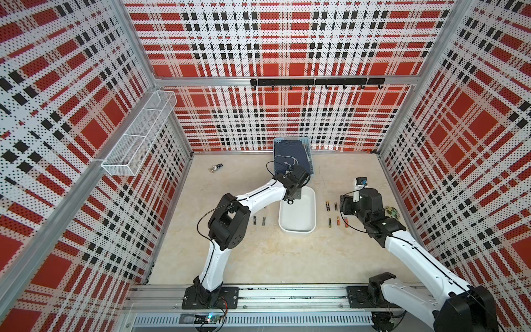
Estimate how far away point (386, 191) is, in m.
1.068
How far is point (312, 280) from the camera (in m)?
0.788
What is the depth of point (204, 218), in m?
0.492
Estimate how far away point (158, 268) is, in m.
0.835
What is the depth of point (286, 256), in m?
0.851
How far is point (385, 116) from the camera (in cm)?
109.1
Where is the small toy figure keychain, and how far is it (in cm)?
(212, 169), 113.0 cm
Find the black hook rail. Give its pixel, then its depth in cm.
(363, 81), 90.1 cm
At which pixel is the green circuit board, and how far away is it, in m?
(208, 318), 0.703 m
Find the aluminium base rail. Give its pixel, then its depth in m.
(259, 309), 0.733 m
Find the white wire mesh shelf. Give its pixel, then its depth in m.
(129, 155), 0.707 m
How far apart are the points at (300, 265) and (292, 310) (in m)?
0.160
